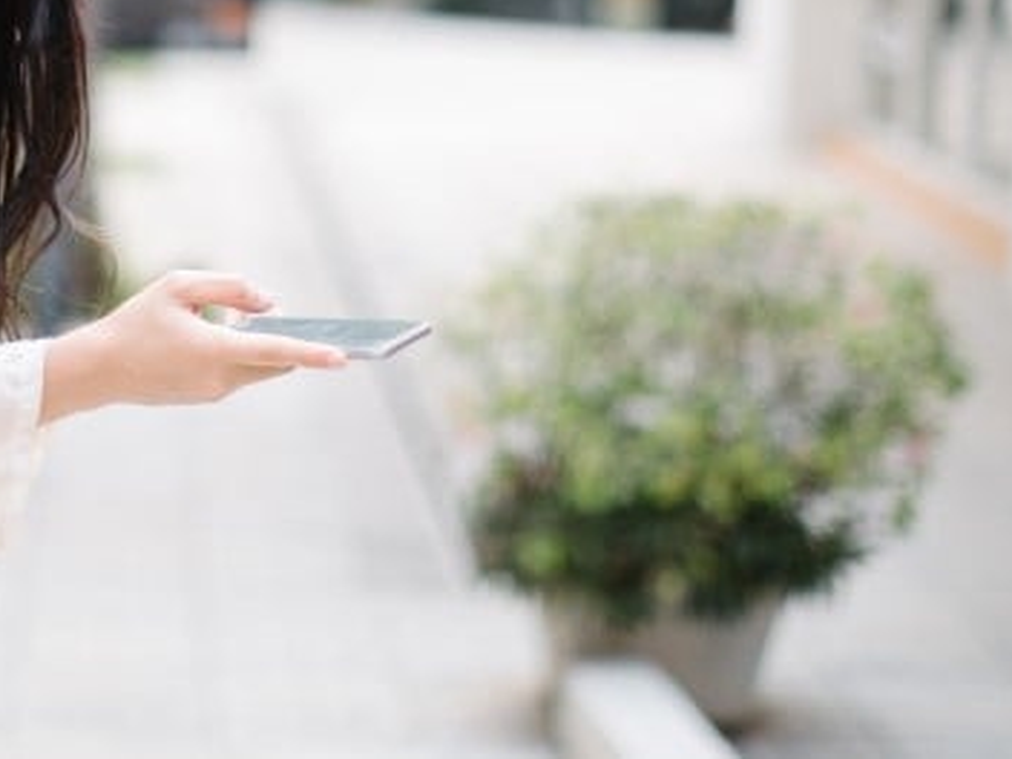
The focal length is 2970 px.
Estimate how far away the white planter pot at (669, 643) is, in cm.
496.9
